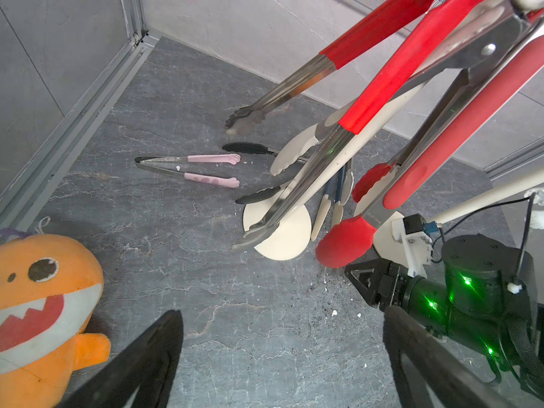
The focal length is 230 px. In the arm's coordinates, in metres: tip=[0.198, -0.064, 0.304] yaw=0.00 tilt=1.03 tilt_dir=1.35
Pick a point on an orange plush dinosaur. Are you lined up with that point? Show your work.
Orange plush dinosaur: at (31, 291)
Going straight down, the gripper lands at: (215, 331)
Error right in the picture ≈ -0.189 m
Error up in the picture ≈ 0.032 m
Picture right, in the arm's axes = (cos(yaw), sin(yaw)) = (cos(0.00), sin(0.00)) = (1.000, 0.000)
Picture up, in the arm's axes = (-sin(yaw), cos(yaw)) = (0.000, 1.000)
Move = error right × picture right + error up × picture up = -0.189 × (1.000, 0.000) + 0.032 × (0.000, 1.000) = (-0.189, 0.032) m
New position = tip + move = (0.198, -0.064) + (-0.189, 0.032) = (0.009, -0.032) m
Length of the move = √((-0.189)² + 0.032²) = 0.192 m
Lined up (within 0.02 m)? 0.192 ≥ 0.02, so no
